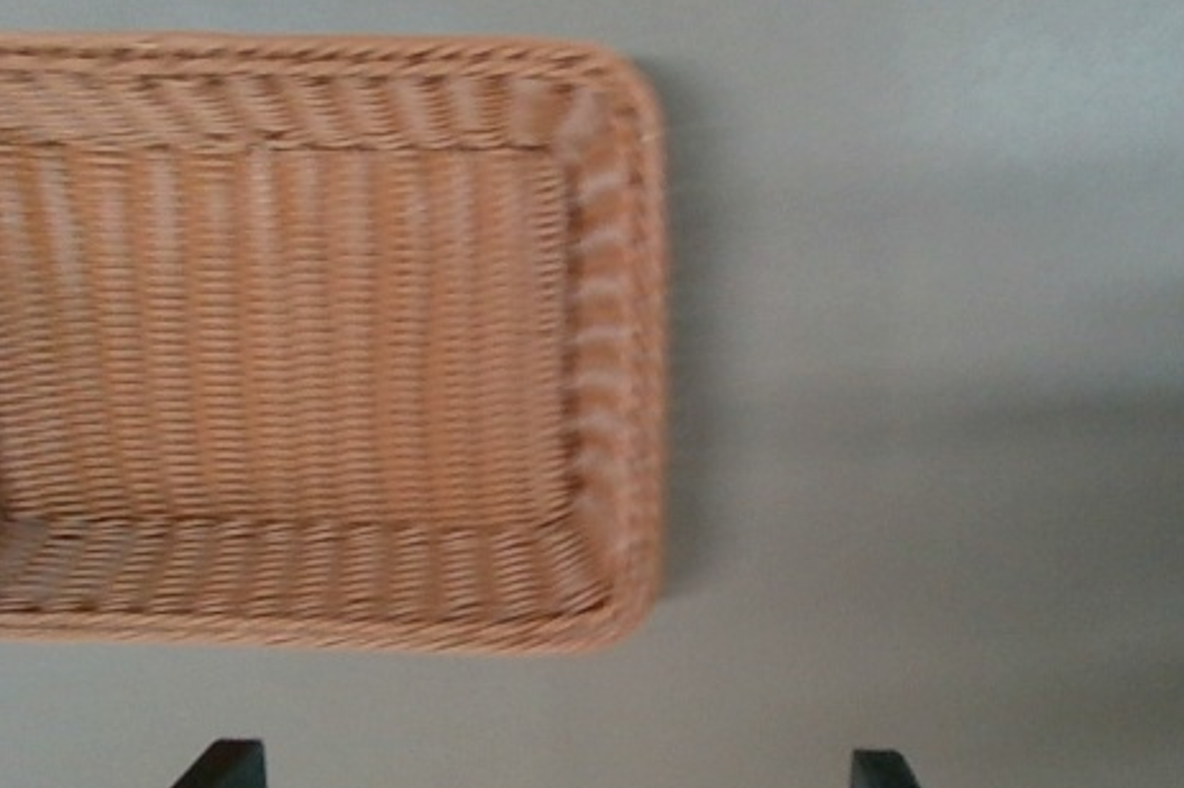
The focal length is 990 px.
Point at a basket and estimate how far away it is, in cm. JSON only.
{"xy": [620, 315], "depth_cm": 39.6}
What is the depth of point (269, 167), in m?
0.428
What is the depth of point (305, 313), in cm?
44.3
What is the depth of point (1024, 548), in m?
0.466
